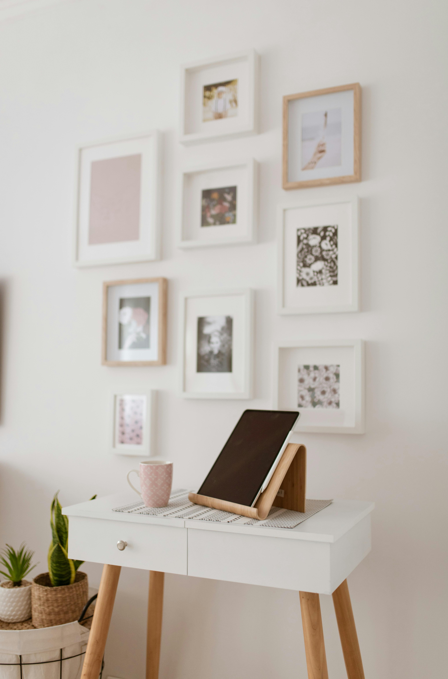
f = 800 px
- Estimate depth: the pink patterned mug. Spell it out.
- One hundred sixty-five centimetres
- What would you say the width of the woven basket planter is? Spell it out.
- Thirteen centimetres
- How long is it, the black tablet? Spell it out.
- Twenty-two centimetres
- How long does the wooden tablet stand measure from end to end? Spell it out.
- Twenty-four centimetres
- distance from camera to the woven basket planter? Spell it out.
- One hundred eighty-eight centimetres
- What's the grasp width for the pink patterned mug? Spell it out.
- Nine centimetres
